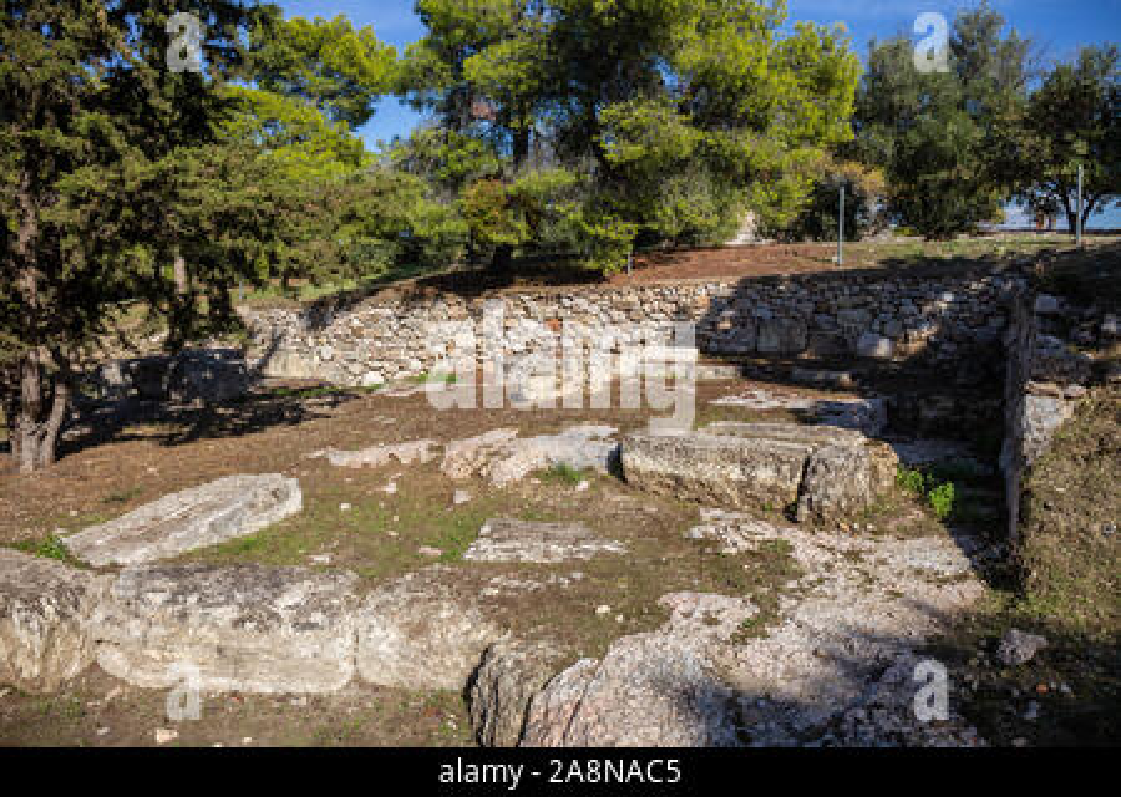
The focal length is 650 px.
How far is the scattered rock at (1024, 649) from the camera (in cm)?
339.3
